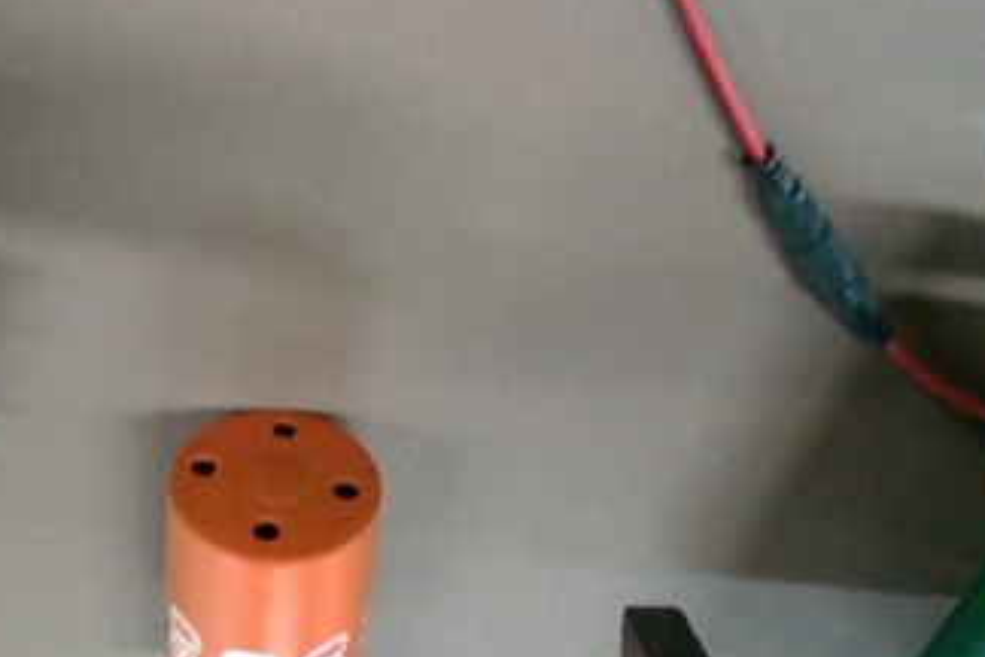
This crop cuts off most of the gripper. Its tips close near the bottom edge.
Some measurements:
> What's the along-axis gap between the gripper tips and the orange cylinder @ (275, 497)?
8.1 cm.
